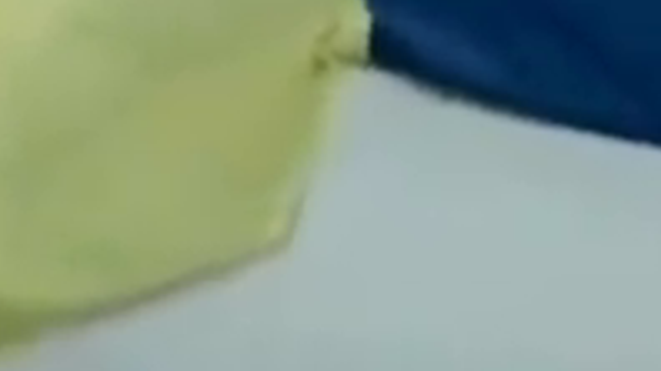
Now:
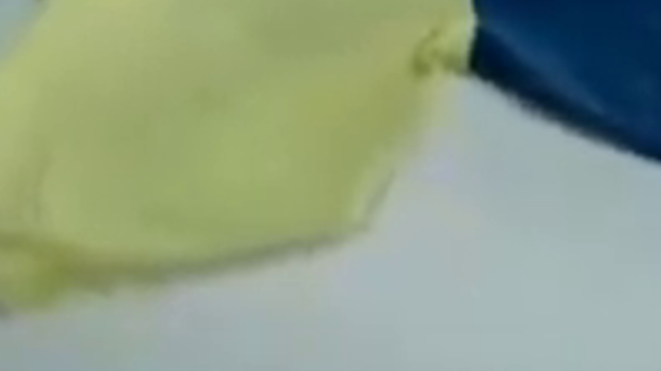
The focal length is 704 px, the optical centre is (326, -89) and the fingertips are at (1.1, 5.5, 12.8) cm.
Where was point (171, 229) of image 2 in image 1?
[96, 264]
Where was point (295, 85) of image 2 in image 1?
[197, 100]
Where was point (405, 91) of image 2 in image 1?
[308, 91]
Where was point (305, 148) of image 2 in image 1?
[217, 163]
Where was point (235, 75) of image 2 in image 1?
[136, 95]
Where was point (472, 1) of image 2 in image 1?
out of view
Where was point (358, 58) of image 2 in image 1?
[257, 63]
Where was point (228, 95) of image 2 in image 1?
[132, 117]
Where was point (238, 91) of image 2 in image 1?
[142, 112]
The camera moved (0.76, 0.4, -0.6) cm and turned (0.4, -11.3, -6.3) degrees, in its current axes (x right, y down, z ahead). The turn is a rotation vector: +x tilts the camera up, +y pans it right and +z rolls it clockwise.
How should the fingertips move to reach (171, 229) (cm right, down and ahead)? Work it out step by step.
Match in image 1: (96, 264)
Lens distortion: too large to triangulate
Depth by eye ≈ 27.7 cm
Right of the camera ≈ -6.7 cm
Down from the camera ≈ 13.7 cm
Offset = (right, down, depth) - fingertips = (-6.7, 13.7, 27.7) - (1.1, 5.5, 12.8) = (-7.8, 8.2, 14.9) cm
Between the fingers? no
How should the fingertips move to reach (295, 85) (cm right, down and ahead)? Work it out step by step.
Match in image 1: (197, 100)
Lens distortion: too large to triangulate
Depth by eye ≈ 32.8 cm
Right of the camera ≈ -1.5 cm
Down from the camera ≈ 8.3 cm
Offset = (right, down, depth) - fingertips = (-1.5, 8.3, 32.8) - (1.1, 5.5, 12.8) = (-2.6, 2.8, 20.0) cm
Between the fingers? no
